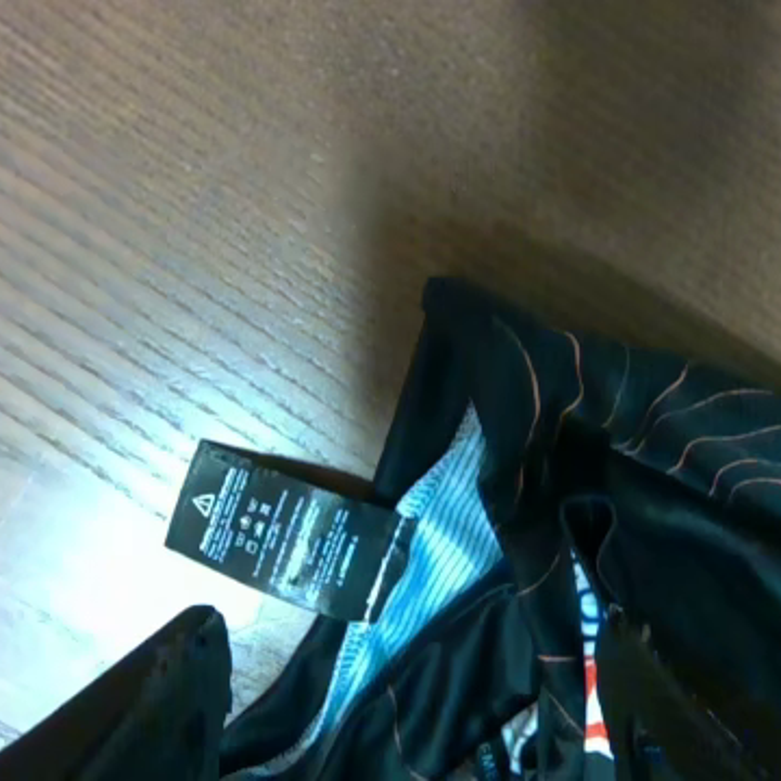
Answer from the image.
Point to a black care label. column 285, row 532
